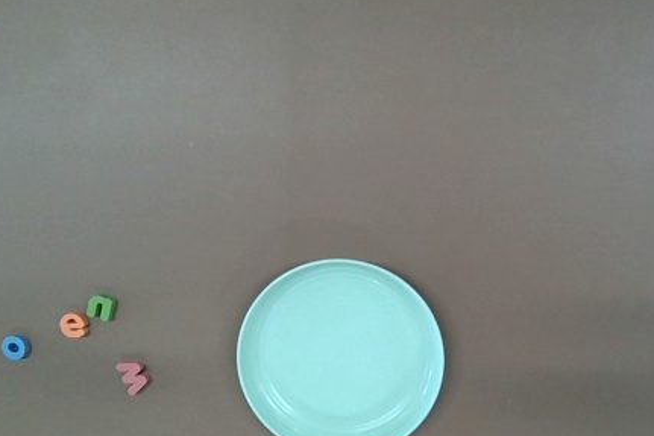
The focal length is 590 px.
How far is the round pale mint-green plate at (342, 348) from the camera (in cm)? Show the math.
Actual span ≈ 19.8 cm
Edge pixels: (238, 338), (441, 378)
Span in the image = √((441 − 238)² + (378 − 338)²) = 207 px
Depth = focal length × actual span / span in the image = 590 × 19.8 / 207 = 56.4 cm
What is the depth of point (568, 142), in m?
0.542
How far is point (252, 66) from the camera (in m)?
0.546
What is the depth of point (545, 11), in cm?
52.5
